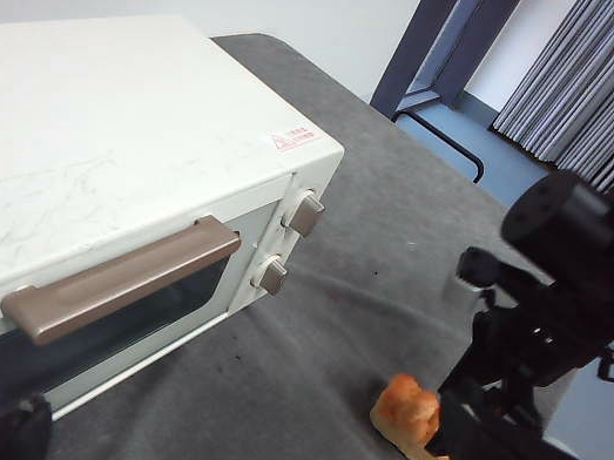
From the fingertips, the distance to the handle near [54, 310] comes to 0.150 meters.
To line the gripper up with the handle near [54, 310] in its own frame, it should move 0.089 meters left and 0.027 meters down.
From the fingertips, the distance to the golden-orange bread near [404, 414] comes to 0.390 meters.
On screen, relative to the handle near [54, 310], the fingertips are lower.
